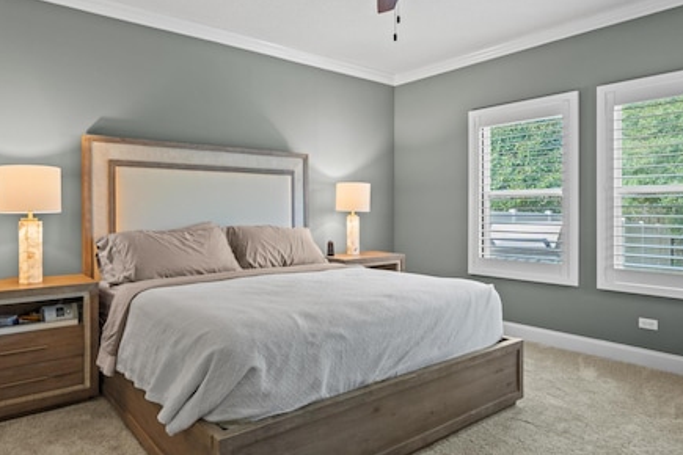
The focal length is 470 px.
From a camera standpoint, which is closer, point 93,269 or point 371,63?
point 93,269

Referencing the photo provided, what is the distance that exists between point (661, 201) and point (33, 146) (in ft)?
14.8

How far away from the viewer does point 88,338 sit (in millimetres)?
2728

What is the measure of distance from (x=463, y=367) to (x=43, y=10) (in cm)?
355

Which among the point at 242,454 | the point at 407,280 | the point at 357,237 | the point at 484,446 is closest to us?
the point at 242,454

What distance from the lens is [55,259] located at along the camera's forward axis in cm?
312

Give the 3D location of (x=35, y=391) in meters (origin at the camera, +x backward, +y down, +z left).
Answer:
(-2.54, 0.94, 1.76)

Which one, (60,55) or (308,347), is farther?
(60,55)

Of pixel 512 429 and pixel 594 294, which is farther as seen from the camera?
pixel 594 294

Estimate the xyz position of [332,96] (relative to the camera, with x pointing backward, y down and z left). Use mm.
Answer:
(-4932, -1373, 118)

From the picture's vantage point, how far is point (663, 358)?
3.69 meters

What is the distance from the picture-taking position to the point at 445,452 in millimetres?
2339

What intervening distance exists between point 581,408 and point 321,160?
3.07 meters

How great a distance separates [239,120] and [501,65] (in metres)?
2.52

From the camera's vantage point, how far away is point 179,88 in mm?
3773

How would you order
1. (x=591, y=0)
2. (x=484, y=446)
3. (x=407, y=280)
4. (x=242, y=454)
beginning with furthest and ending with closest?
(x=591, y=0) > (x=407, y=280) > (x=484, y=446) > (x=242, y=454)

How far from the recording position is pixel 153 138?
143 inches

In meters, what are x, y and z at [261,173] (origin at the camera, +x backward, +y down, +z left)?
(-4.21, -0.49, 0.74)

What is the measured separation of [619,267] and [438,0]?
8.17ft

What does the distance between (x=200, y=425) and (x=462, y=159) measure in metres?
3.94

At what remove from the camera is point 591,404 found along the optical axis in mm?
3025

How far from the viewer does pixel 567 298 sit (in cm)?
422

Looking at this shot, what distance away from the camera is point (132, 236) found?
307 cm
